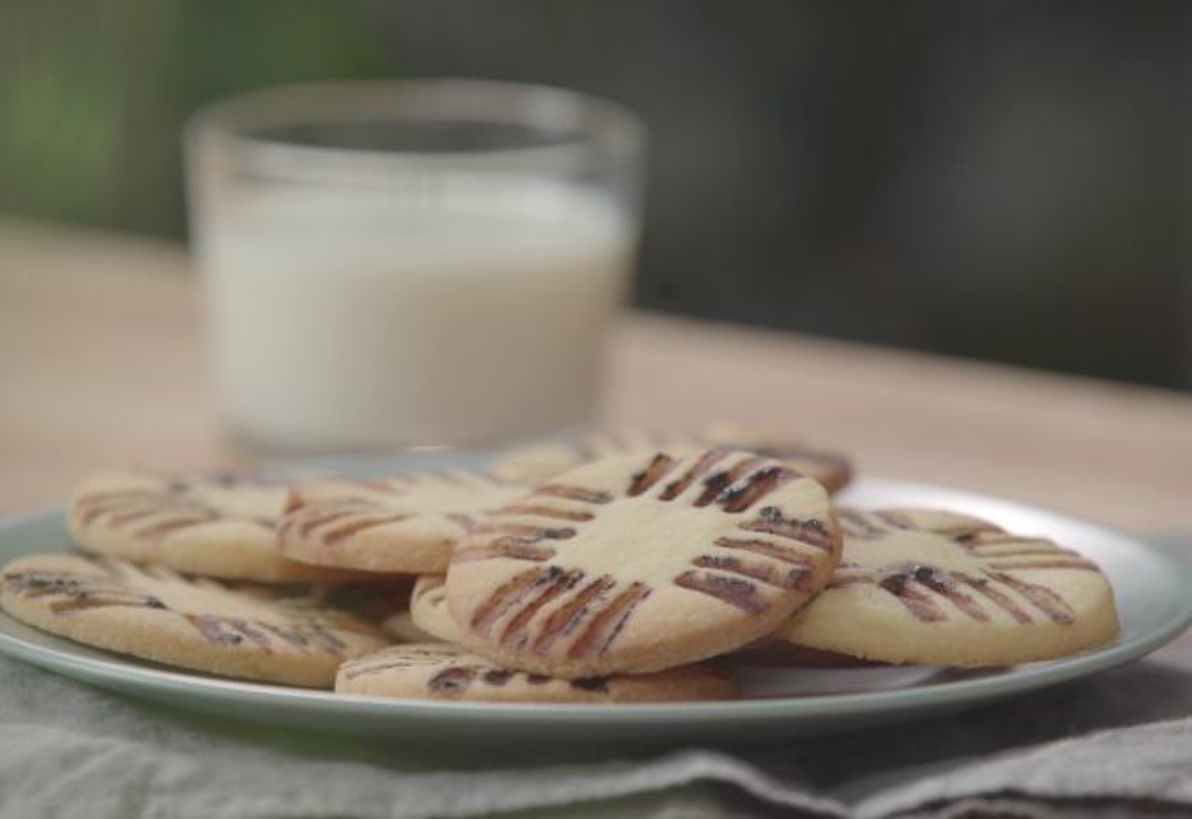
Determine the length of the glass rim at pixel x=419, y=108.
9.4 cm

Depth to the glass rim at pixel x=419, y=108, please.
64.6 cm

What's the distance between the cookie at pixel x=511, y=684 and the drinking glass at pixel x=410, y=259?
22.9 cm

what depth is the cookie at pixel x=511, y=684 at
38.4 cm

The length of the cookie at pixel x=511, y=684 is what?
4.9 cm

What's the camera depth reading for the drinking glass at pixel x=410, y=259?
60.2 cm

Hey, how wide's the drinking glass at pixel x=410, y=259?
8.6 cm

